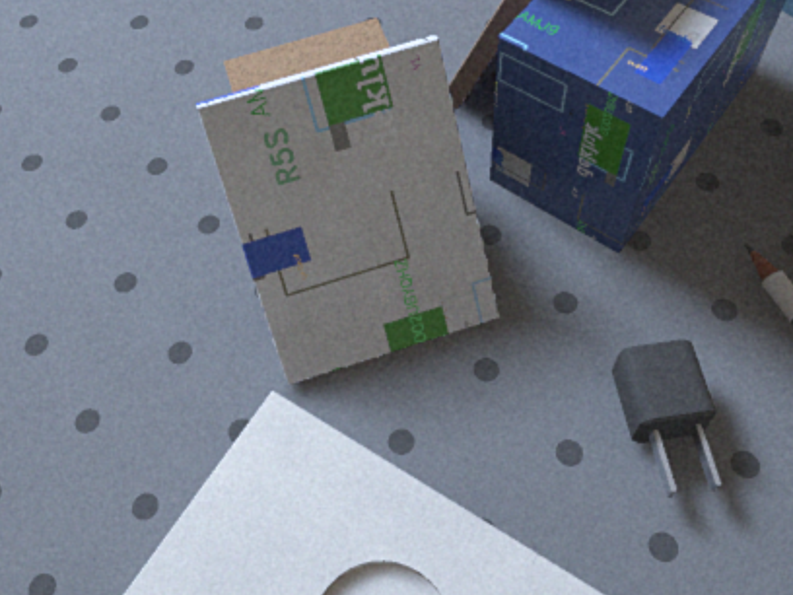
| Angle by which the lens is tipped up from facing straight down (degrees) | 28 |
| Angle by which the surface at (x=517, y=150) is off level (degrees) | 90 |
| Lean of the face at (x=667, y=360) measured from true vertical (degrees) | 90 |
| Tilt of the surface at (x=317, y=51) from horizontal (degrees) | 0 |
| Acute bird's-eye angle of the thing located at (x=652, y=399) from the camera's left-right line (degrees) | 82 |
